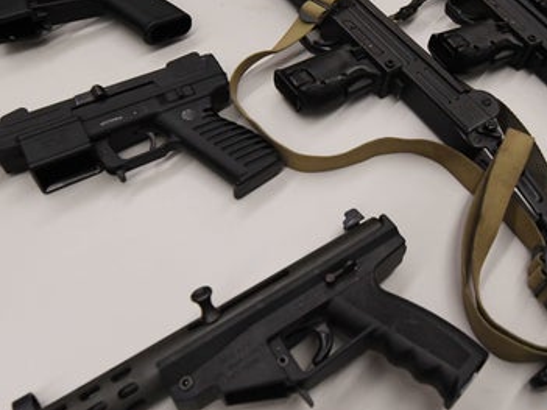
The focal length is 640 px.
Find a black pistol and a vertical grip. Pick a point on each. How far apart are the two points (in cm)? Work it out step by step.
Black pistol: pixel (262, 346), depth ≈ 42.7 cm
Vertical grip: pixel (410, 337), depth ≈ 43.5 cm
Offset across the image ≈ 9.9 cm
Depth offset = 43.5 - 42.7 = 0.8 cm
Total distance = √(offset across the image² + depth offset²) = √(9.9² + 0.8²) = 9.9 cm
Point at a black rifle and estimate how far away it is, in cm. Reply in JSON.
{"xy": [446, 114], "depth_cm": 58.1}
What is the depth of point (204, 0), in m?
0.679
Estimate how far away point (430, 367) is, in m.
0.425
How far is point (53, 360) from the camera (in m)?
0.425
